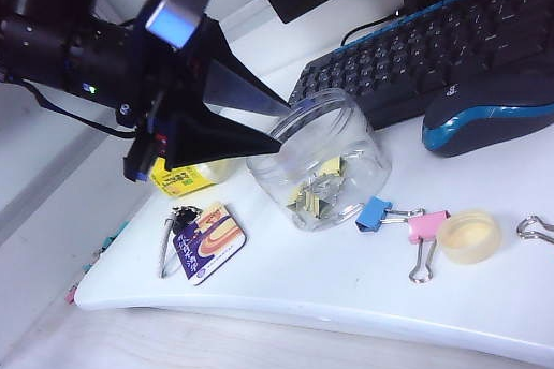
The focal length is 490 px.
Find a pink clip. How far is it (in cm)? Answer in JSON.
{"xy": [424, 226], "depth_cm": 30.7}
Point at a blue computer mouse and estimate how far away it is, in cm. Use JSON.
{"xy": [493, 108], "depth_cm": 31.4}
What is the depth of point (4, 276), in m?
0.806
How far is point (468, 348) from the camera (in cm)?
25.6
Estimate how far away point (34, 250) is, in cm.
83.7
